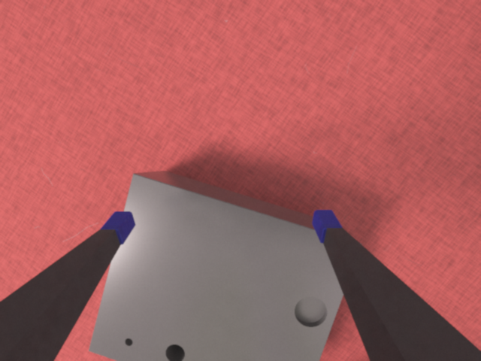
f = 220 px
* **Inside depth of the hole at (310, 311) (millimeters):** 4
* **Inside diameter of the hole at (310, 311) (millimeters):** 22
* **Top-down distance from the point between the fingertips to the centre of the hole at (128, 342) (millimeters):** 123
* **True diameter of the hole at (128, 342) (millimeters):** 6
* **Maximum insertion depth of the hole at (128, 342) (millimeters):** 3
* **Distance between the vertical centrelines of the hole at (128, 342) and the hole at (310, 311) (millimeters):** 130
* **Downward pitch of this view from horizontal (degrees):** 84
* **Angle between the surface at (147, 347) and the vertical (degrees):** 90
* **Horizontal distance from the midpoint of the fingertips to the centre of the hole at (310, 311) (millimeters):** 89
